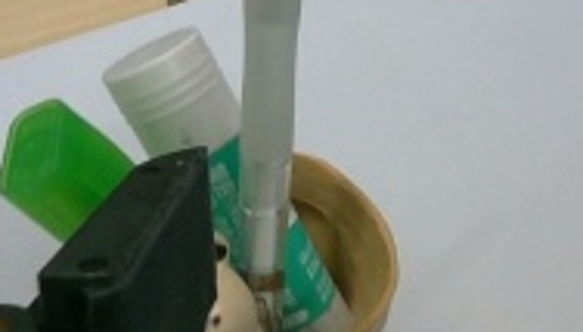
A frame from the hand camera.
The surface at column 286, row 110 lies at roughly 14 cm from the camera.
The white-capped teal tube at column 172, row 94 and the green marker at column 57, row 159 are 3 cm apart.
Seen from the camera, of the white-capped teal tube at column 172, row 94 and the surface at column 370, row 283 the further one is the surface at column 370, row 283.
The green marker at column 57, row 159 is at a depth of 13 cm.
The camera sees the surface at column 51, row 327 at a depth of 7 cm.
